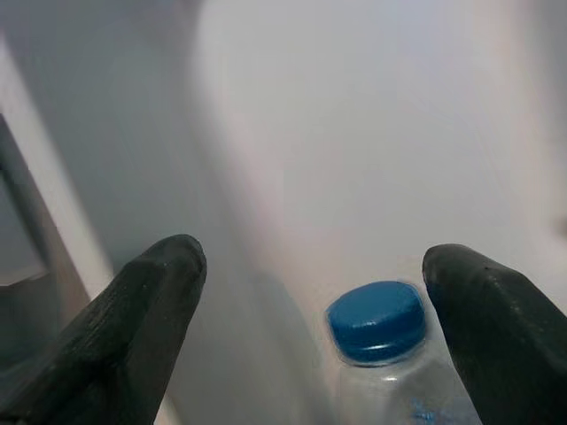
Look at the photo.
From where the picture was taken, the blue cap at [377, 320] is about 96 mm away.
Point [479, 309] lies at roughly 73 mm from the camera.
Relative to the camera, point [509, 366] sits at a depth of 66 mm.
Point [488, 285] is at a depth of 72 mm.
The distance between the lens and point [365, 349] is 95 mm.
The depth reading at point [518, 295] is 67 mm.
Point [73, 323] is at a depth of 64 mm.
